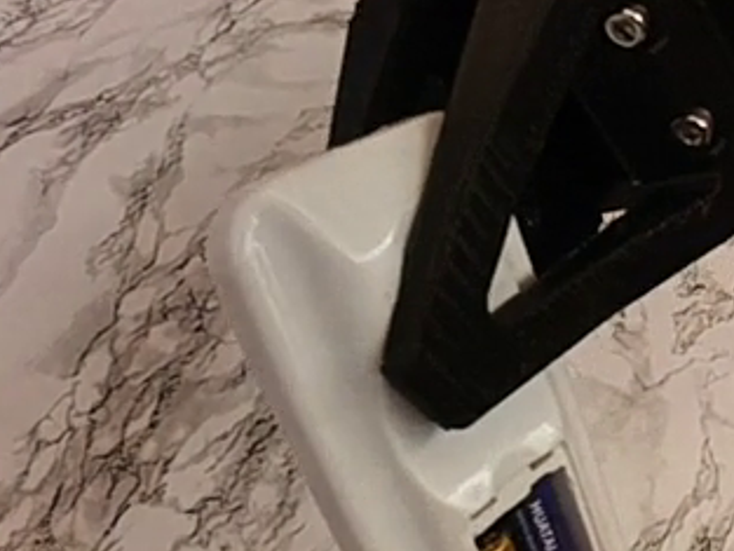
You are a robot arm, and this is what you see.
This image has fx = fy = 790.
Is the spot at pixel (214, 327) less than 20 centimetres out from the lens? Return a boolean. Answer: False
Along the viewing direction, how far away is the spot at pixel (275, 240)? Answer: Around 10.2 centimetres.
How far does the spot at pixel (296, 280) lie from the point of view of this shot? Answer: Looks like 10.3 centimetres.
